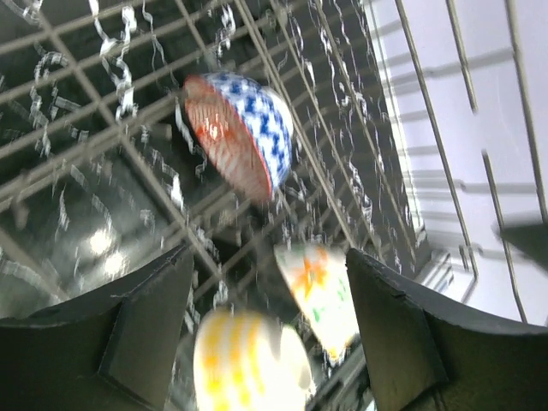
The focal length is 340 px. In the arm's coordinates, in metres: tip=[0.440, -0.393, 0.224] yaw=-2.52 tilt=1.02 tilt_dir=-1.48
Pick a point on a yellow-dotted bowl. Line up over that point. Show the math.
Yellow-dotted bowl: at (252, 366)
Where the gripper would land: (129, 220)
Gap right in the picture ≈ 0.041 m
Gap up in the picture ≈ -0.095 m
Picture right, in the arm's axes = (cos(yaw), sin(yaw)) = (cos(-2.52), sin(-2.52)) = (-0.813, -0.582)
Picture up, in the arm's axes = (-sin(yaw), cos(yaw)) = (0.582, -0.813)
Move = gap right * picture right + gap up * picture up = 0.041 * (-0.813, -0.582) + (-0.095) * (0.582, -0.813) = (-0.089, 0.053) m
Goal = tip + move = (0.440, -0.393) + (-0.089, 0.053) = (0.351, -0.340) m
Length of the move = sqrt((-0.089)^2 + 0.053^2) = 0.104 m
Lined up before moving (within 0.02 m)? 0.104 >= 0.02, so no
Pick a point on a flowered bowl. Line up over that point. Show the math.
Flowered bowl: at (241, 120)
Where the gripper would land: (129, 220)
Gap right in the picture ≈ 0.035 m
Gap up in the picture ≈ 0.076 m
Picture right, in the arm's axes = (cos(yaw), sin(yaw)) = (cos(-2.52), sin(-2.52)) = (-0.813, -0.582)
Picture up, in the arm's axes = (-sin(yaw), cos(yaw)) = (0.582, -0.813)
Move = gap right * picture right + gap up * picture up = 0.035 * (-0.813, -0.582) + 0.076 * (0.582, -0.813) = (0.016, -0.082) m
Goal = tip + move = (0.440, -0.393) + (0.016, -0.082) = (0.456, -0.475) m
Length of the move = sqrt(0.016^2 + (-0.082)^2) = 0.084 m
Lined up before moving (within 0.02 m)? 0.084 >= 0.02, so no
